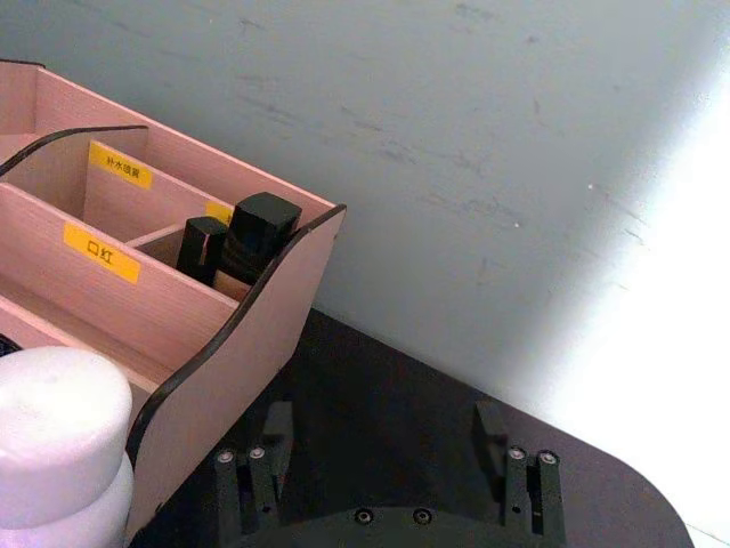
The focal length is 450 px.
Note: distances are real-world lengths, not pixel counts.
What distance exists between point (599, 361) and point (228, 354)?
0.330m

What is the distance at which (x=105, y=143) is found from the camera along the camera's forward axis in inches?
11.88

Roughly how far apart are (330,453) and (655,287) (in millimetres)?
290

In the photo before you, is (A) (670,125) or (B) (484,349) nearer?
(A) (670,125)

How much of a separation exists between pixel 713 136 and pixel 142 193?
39.8 cm

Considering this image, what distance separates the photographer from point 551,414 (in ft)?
1.400

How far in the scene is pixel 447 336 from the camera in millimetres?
431

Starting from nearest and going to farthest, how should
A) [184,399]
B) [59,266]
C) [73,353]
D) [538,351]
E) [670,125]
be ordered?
[73,353] → [184,399] → [59,266] → [670,125] → [538,351]

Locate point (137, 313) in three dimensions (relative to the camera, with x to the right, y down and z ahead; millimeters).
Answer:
(-123, 21, 246)

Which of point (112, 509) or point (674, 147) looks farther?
point (674, 147)

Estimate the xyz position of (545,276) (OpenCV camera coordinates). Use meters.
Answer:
(0.158, 0.002, 0.385)

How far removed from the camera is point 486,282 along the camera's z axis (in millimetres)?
402

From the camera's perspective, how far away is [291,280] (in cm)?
26.7

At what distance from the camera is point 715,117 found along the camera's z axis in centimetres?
31.4

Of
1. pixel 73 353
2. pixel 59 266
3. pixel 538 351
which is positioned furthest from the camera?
pixel 538 351

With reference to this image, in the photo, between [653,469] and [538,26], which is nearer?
[538,26]

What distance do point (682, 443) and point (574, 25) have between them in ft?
1.207

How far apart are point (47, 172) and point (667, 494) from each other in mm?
572

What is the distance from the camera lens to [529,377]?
0.421 metres

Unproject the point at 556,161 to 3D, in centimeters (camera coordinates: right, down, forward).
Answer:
(15.3, -8.9, 35.2)

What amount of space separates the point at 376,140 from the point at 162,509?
306 mm

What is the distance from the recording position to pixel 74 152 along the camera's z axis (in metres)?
0.283

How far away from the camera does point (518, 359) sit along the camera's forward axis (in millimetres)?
418
